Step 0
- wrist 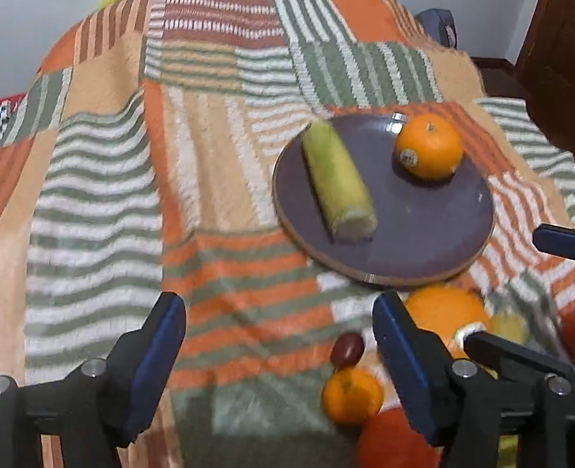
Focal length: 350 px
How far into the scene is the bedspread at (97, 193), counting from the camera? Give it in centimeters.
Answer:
28.2 centimeters
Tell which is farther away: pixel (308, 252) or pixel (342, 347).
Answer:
Pixel (308, 252)
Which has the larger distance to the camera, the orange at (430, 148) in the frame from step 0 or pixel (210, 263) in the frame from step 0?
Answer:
The orange at (430, 148) in the frame from step 0
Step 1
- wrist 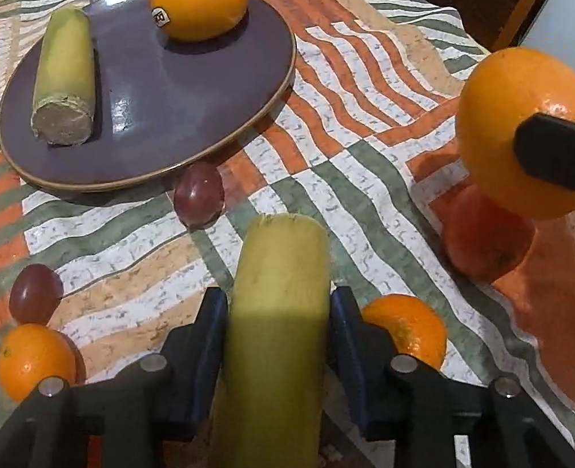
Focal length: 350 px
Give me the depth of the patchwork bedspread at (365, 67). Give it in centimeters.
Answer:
21.0 centimeters
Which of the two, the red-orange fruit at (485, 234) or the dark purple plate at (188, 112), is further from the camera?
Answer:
The dark purple plate
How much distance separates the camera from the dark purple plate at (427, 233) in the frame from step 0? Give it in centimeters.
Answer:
26.8 centimeters
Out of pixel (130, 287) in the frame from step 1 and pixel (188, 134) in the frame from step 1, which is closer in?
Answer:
Pixel (130, 287) in the frame from step 1
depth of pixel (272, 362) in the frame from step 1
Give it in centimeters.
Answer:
9.5 centimeters
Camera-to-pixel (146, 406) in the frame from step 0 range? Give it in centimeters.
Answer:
7.4 centimeters
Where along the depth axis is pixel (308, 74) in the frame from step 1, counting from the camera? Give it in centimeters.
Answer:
19.9 centimeters
